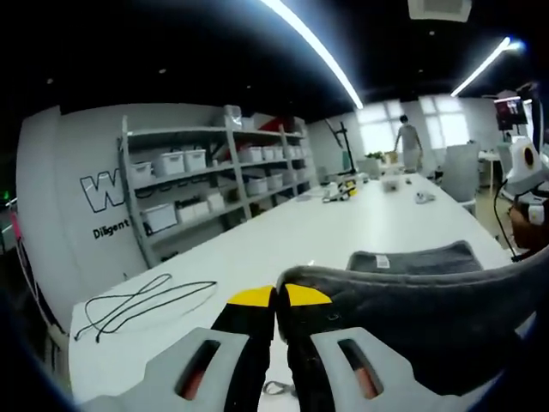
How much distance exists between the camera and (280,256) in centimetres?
56.4

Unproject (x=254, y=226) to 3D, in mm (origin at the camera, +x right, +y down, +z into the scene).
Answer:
(-126, 126, 997)

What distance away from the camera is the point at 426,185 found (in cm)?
89.2

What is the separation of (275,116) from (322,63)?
7.486 ft

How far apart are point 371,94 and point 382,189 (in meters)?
5.070

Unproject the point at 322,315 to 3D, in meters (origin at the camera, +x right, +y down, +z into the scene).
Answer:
(0.021, 0.052, 0.070)

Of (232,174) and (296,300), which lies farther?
(232,174)

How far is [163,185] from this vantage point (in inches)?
86.18

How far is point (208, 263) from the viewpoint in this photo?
604mm

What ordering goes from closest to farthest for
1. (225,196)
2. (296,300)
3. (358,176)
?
(296,300), (358,176), (225,196)

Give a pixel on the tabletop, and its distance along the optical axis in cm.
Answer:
[284,250], 60.2 cm

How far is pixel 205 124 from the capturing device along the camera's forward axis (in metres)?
2.851

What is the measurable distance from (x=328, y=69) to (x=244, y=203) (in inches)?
119.47

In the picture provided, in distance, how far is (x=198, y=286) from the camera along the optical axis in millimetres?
456

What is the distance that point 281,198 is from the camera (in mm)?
4107

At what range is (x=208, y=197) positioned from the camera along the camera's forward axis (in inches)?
95.90

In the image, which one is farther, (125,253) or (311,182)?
(311,182)

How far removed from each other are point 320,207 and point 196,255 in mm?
734
